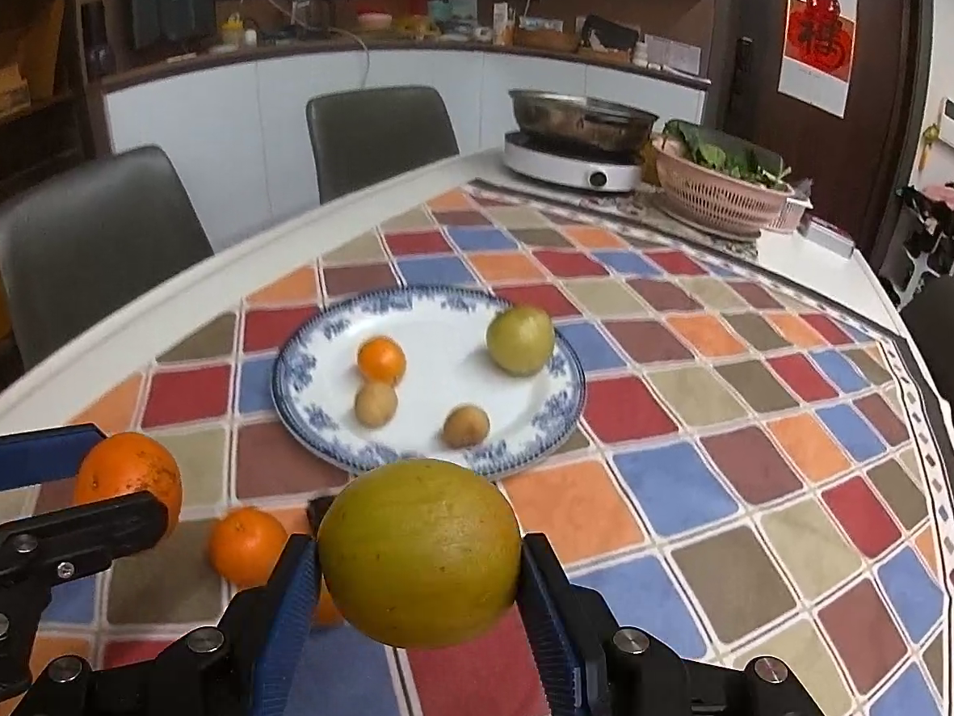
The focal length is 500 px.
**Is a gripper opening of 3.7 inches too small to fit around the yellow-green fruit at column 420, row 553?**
No.

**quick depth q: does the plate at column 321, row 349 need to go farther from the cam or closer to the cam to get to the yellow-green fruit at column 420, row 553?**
closer

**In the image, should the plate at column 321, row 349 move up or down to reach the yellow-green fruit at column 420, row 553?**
down

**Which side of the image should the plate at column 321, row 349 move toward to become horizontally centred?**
right

